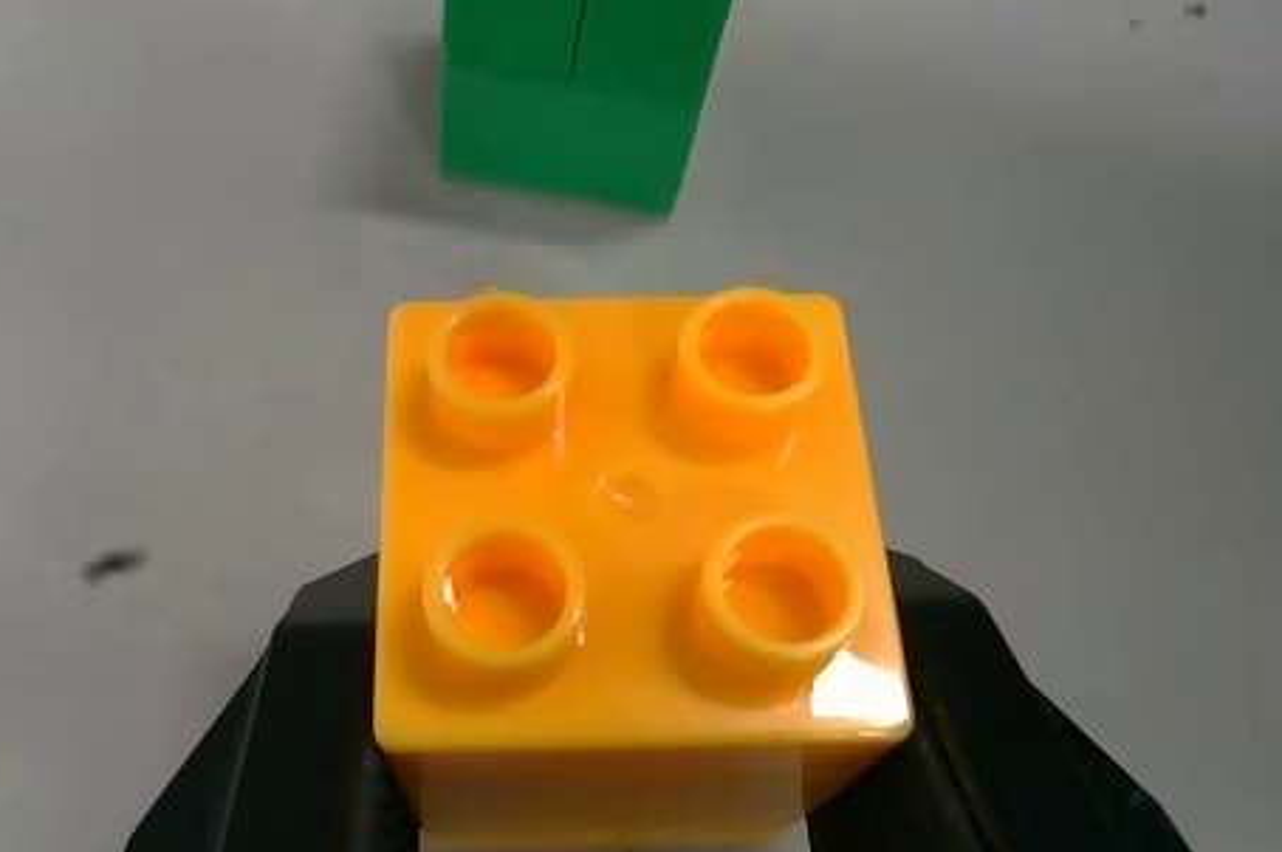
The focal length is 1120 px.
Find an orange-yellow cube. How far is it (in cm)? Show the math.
Position in the image: (639, 627)
Endpoints: (379, 572), (884, 561)
Span in the image = √((884 - 379)² + (572 - 561)²) = 505 px
True span ≈ 3.4 cm
Distance = focal length × true span / span in the image = 1120 × 3.4 / 505 = 7.5 cm
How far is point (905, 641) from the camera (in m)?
0.078
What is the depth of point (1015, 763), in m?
0.067
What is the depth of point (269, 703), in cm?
7.4
